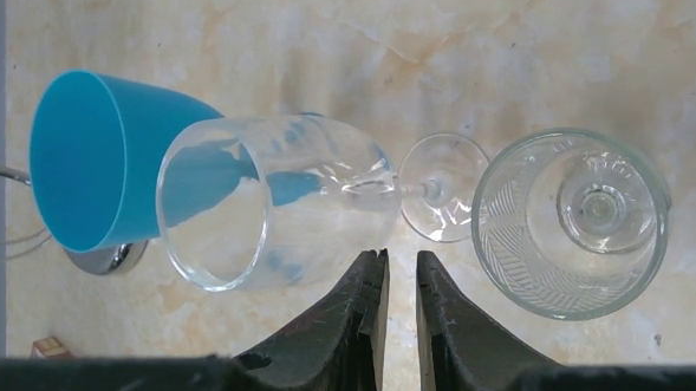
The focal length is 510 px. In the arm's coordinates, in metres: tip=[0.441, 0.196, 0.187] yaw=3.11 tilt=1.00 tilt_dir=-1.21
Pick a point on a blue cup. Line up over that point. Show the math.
Blue cup: at (82, 181)
Spot straight below the gripper: (468, 247)
Error right in the picture: about -0.205 m
Error up in the picture: about 0.028 m
Picture right, in the arm's axes = (cos(yaw), sin(yaw)) = (cos(3.11), sin(3.11)) = (-1.000, 0.032)
Picture up, in the arm's axes = (-sin(yaw), cos(yaw)) = (-0.032, -1.000)
Move = error right * picture right + error up * picture up = -0.205 * (-1.000, 0.032) + 0.028 * (-0.032, -1.000) = (0.204, -0.035) m
Target = tip + move = (0.441, 0.196) + (0.204, -0.035) = (0.645, 0.161) m
Length of the move = sqrt(0.204^2 + (-0.035)^2) = 0.207 m
Lined up before moving (within 0.02 m)? 0.207 >= 0.02, so no
